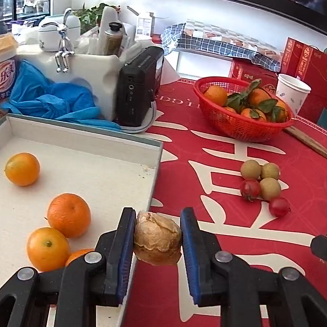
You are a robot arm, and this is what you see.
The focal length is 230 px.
real distance the spot at [278, 114] to the spot at [139, 273] = 28.6 centimetres.
range to the spot at [101, 5] = 148.4 centimetres.
the spot at [68, 157] / the spot at [98, 231] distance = 10.3 centimetres.
